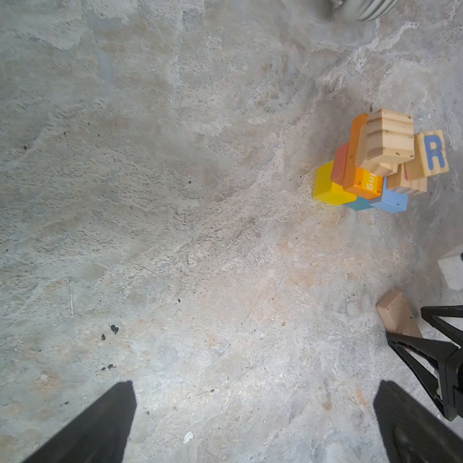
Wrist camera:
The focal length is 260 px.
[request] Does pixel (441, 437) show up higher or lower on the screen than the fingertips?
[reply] Lower.
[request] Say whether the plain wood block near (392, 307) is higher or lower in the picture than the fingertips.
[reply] Higher.
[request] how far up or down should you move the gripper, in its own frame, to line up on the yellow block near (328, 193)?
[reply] 0.8 in up.
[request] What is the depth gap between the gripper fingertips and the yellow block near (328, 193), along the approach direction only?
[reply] 6.8 in.
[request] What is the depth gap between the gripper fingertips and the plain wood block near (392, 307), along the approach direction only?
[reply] 6.5 in.
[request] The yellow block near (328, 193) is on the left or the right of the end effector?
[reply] Right.
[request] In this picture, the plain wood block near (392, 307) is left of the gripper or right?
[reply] Right.
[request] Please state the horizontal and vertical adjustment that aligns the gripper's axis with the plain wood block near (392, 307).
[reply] 6.1 in right, 3.8 in down.
